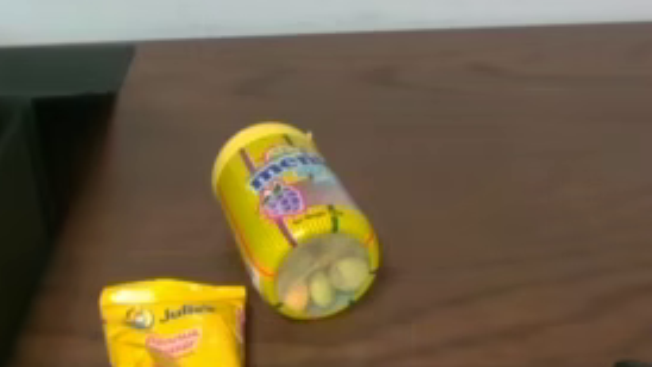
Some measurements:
> What would a ruler say the yellow canister is, lengthwise?
Around 9.5 cm, longest side.
> Would a 10 cm slot accommodate the yellow canister widthwise?
Yes
> What is the distance between the camera and the yellow canister?
It's roughly 31.2 cm from the lens.
